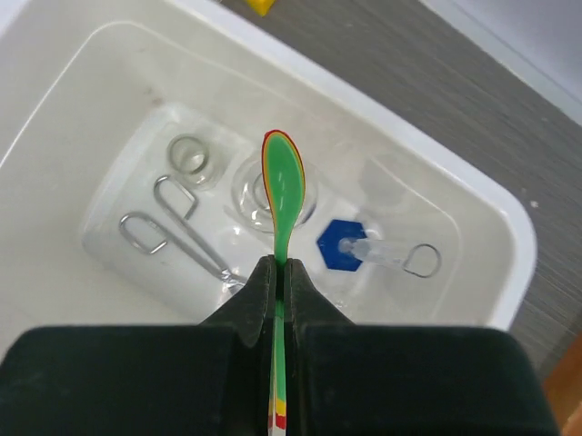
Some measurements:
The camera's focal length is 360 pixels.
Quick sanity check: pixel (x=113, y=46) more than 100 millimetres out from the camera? yes
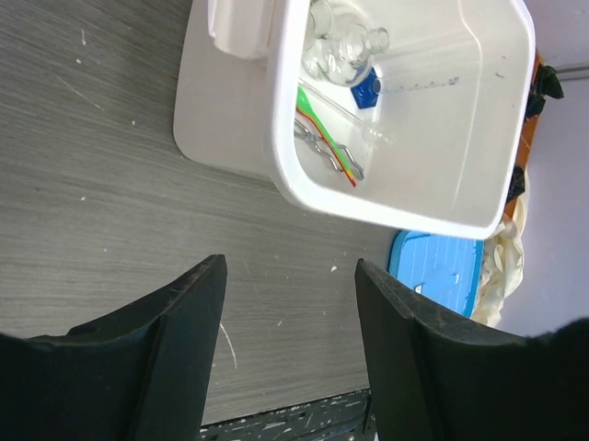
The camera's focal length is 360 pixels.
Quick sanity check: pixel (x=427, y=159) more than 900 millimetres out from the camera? no
